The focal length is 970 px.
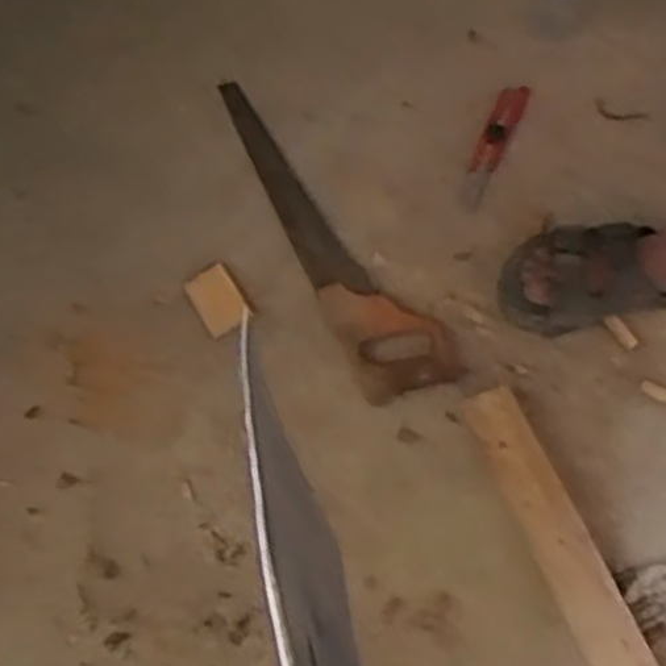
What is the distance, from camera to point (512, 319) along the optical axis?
112.2cm

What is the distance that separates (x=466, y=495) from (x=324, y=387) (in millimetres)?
190

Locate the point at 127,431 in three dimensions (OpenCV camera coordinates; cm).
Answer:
(-23.0, 10.6, 109.9)

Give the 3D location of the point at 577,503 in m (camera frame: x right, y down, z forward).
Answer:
(0.265, 0.181, 1.105)

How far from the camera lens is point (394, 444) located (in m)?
1.094

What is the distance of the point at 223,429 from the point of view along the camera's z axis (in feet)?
3.384

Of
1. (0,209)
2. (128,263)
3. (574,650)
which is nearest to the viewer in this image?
(574,650)

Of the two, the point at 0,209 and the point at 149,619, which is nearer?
the point at 149,619

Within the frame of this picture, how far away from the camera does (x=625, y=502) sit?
3.623ft

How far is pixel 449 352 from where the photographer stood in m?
1.112

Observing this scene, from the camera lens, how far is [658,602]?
1.077 m

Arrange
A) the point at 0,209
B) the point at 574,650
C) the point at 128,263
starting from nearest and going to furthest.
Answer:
the point at 574,650
the point at 128,263
the point at 0,209

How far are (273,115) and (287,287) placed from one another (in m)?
0.220

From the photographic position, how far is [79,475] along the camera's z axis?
42.88 inches

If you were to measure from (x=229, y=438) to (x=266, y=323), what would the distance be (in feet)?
0.501

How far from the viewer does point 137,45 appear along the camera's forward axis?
1142 mm

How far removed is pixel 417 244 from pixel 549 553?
0.365 metres

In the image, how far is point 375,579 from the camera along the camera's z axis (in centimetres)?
108.9

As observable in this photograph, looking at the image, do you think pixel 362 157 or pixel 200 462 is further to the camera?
pixel 362 157

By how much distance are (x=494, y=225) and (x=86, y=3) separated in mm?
566

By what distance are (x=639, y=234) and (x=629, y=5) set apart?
1.052ft

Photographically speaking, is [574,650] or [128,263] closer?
[574,650]

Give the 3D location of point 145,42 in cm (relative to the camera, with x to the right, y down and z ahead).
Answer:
(-23.0, -35.5, 114.4)
